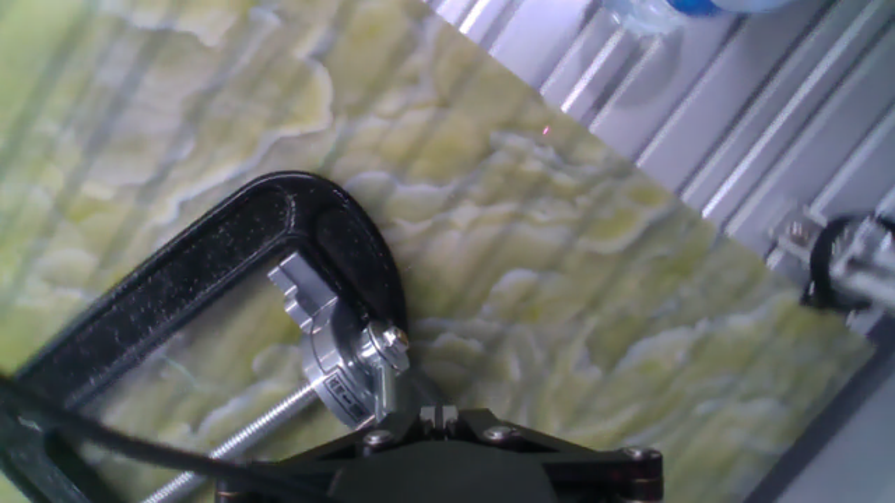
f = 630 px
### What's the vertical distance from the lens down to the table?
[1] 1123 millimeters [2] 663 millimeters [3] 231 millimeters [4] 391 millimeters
4

